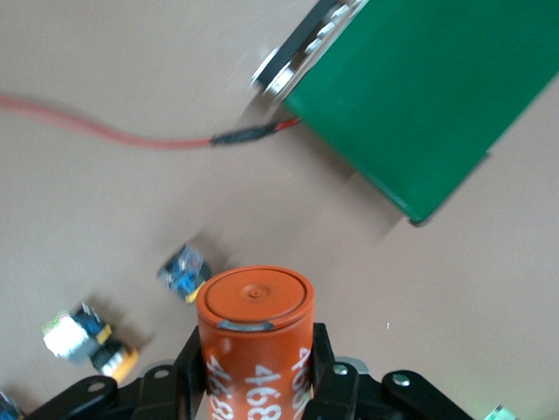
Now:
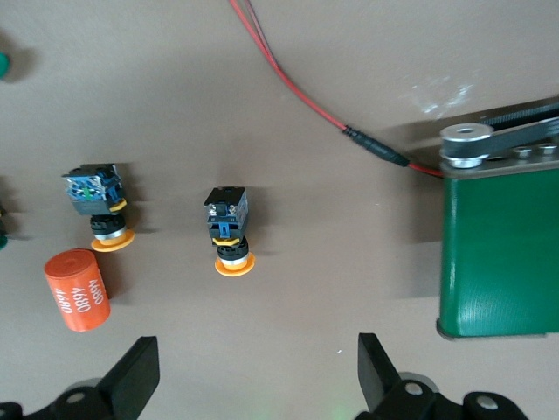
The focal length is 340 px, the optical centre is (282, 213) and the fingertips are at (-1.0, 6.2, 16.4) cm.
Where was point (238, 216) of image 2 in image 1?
[190, 265]
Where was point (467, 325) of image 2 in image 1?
[422, 201]
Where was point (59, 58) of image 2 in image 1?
out of view
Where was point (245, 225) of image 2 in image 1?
[207, 270]
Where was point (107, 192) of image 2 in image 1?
[88, 330]
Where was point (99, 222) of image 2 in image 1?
[97, 359]
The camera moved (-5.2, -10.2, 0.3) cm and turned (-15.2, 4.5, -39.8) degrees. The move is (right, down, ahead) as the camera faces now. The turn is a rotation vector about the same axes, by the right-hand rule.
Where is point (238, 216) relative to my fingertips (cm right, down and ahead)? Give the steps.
Match in image 1: (190, 265)
Lens distortion: small
Without the rotation = (190, 265) rotated by (15.2, -4.5, 39.8) degrees = (179, 98)
Disparity in y = 98 − 216 = -118 px
Pixels from centre = 98 − 213 = -115 px
Depth = (focal length × move down − pixels from centre × move ahead) ÷ disparity = (340 × (-10.2) − (-115) × 0.3) ÷ (-118) = (-3468 − (-34.5)) ÷ (-118) = -3433.5 ÷ (-118) = 29.1 cm
Right of the camera = (x − centre x) × depth ÷ focal length = (238 − 282) × 29.1 ÷ 340 = -3.8 cm
Down from the camera = (y − centre y) × depth ÷ focal length = (216 − 213) × 29.1 ÷ 340 = 0.3 cm
Offset = (right, down, depth) − fingertips = (-3.8, 0.3, 29.1) − (-1.0, 6.2, 16.4) = (-2.8, -5.9, 12.7) cm
Between the fingers? no
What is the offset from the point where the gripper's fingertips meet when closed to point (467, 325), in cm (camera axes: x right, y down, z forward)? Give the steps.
Match in image 1: (422, 201)
Lens distortion: small
Without the rotation = (422, 201) rotated by (15.2, -4.5, 39.8) degrees = (400, 201)
Disparity in y = 201 − 325 = -124 px
Pixels from centre = 201 − 213 = -12 px
Depth = (focal length × move down − pixels from centre × move ahead) ÷ disparity = (340 × (-10.2) − (-12) × 0.3) ÷ (-124) = (-3468 − (-3.6)) ÷ (-124) = -3464.4 ÷ (-124) = 27.9 cm
Right of the camera ≈ 15.4 cm
Down from the camera ≈ 9.3 cm
Offset = (right, down, depth) − fingertips = (15.4, 9.3, 27.9) − (-1.0, 6.2, 16.4) = (16.4, 3.1, 11.5) cm
Between the fingers? no
